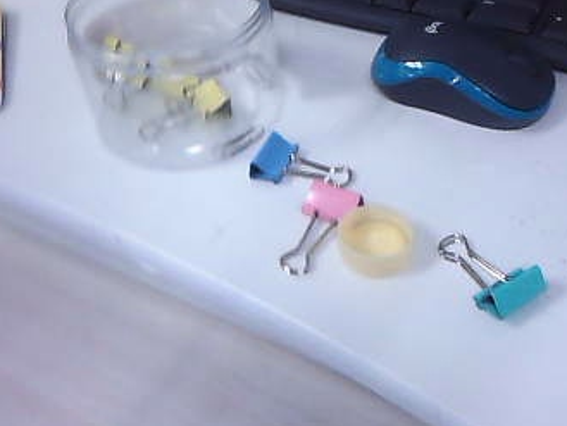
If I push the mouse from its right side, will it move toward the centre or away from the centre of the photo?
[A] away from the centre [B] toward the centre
[B]
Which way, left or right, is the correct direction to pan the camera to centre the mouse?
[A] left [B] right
[B]
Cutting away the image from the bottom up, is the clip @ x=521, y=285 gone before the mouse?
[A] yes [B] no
[A]
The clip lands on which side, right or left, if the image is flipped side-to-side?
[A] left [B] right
[A]
